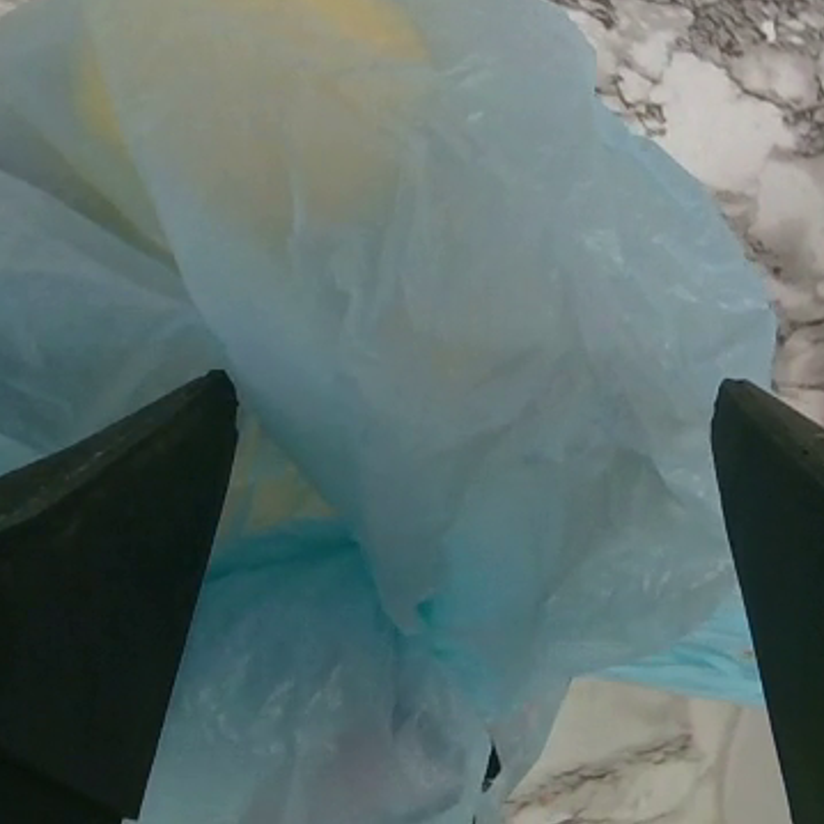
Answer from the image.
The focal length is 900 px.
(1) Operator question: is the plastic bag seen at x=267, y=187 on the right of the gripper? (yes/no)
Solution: no
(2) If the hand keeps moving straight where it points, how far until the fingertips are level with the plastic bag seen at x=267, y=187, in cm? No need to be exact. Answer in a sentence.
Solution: Projected onto the approach axis, the distance from the fingertips to the plastic bag seen at x=267, y=187 comes to 3 cm.
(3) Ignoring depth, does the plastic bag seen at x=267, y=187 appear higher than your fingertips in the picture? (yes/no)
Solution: Yes.
